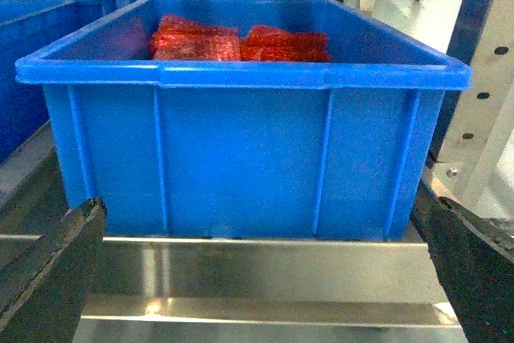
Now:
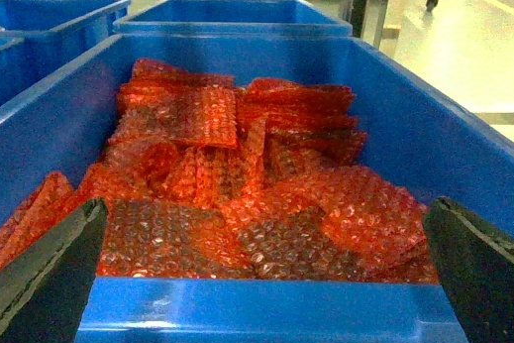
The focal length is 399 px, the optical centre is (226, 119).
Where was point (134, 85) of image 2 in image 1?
[162, 33]
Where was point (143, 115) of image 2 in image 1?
[170, 52]
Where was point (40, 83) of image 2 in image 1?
[108, 15]
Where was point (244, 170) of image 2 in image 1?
hidden
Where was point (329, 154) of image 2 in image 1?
hidden
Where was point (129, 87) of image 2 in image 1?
[158, 35]
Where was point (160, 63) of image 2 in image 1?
[181, 18]
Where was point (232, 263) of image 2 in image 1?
hidden
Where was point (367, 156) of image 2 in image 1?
hidden
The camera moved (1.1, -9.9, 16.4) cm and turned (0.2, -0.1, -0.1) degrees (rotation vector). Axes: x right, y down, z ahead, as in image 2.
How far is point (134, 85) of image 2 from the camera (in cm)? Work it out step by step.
In image 1: (162, 33)
Lens distortion: small
Corrected for the turn = (162, 33) rotated by (-0.2, 0.1, 0.1) degrees = (163, 34)
Shift in y = 34 - 85 = -51 px
Pixels from centre = 34 - 119 = -85 px
Depth = (focal length × move down - pixels from centre × move ahead) / shift = (399 × (-9.9) - (-85) × 16.4) / (-51) = (-3950.1 - (-1394)) / (-51) = -2556.1 / (-51) = 50.1 cm
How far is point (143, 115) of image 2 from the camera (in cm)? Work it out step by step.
In image 1: (170, 52)
Lens distortion: small
Corrected for the turn = (170, 52) rotated by (-0.2, 0.1, 0.1) degrees = (171, 53)
Shift in y = 53 - 115 = -62 px
Pixels from centre = 53 - 119 = -66 px
Depth = (focal length × move down - pixels from centre × move ahead) / shift = (399 × (-9.9) - (-66) × 16.4) / (-62) = (-3950.1 - (-1082.4)) / (-62) = -2867.7 / (-62) = 46.3 cm
